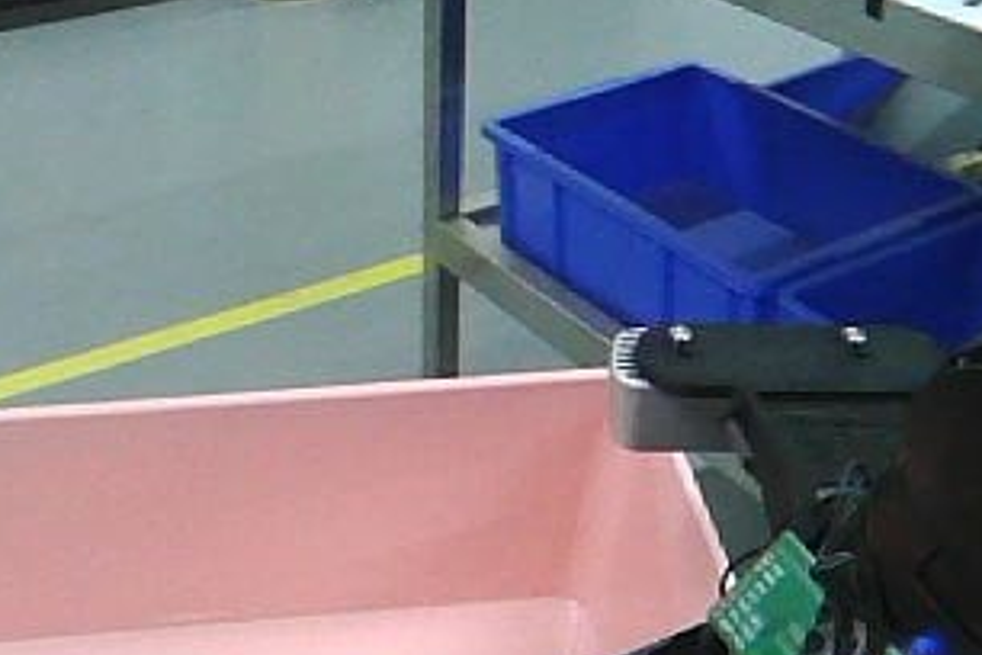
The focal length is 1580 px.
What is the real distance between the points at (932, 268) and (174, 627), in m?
1.333
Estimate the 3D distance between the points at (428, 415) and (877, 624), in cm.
22.5
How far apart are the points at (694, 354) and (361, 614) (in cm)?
21.0
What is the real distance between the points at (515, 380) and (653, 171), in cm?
159.6
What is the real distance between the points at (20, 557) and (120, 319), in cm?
199.9
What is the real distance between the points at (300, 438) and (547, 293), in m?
1.393
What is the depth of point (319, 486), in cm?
51.3
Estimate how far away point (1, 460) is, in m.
0.483
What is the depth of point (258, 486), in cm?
50.7
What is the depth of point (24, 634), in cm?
52.8
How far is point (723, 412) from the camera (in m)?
0.384
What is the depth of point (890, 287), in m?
1.653
